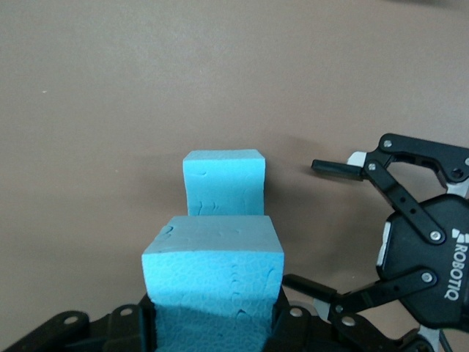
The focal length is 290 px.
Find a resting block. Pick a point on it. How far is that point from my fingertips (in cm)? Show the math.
Where the fingertips would meet: pixel (218, 286), depth ≈ 16.4 cm
Resting block: pixel (223, 180), depth ≈ 20.2 cm
Forward = object depth - fingertip depth = 20.2 - 16.4 = 3.8 cm
Right of the fingertips ≈ 0.1 cm
Down from the fingertips ≈ -6.2 cm
Straight-line distance = √(forward² + right² + down²) = √(3.8² + 0.1² + (-6.2)²) = 7.3 cm
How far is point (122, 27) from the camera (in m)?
0.23
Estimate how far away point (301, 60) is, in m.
0.24
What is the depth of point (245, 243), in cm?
12.8
